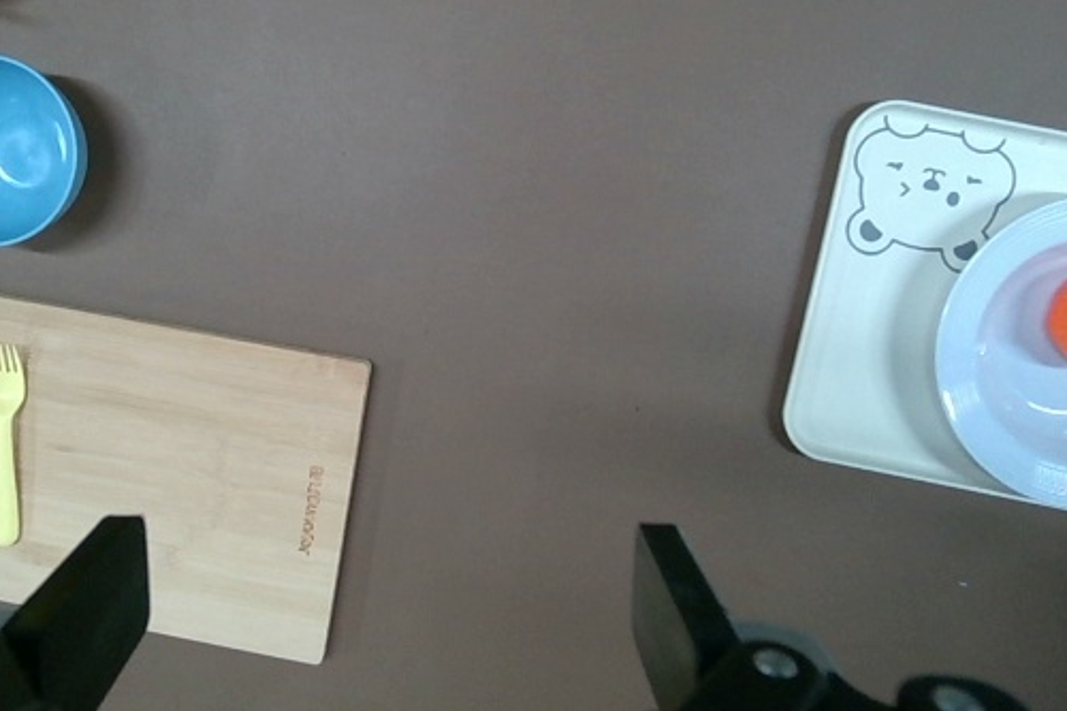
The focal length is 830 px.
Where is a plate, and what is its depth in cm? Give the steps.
Position in the image: (1038, 419)
Edges: (1027, 214), (1027, 496)
Size in pixels = 496 - 214 = 282 px
True size ≈ 20.6 cm
Depth = focal length * true size / size in pixels = 830 * 20.6 / 282 = 60.6 cm
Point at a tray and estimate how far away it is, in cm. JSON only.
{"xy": [861, 406], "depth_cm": 60.6}
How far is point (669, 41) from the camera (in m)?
0.601
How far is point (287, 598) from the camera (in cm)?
63.2
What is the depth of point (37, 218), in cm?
60.6
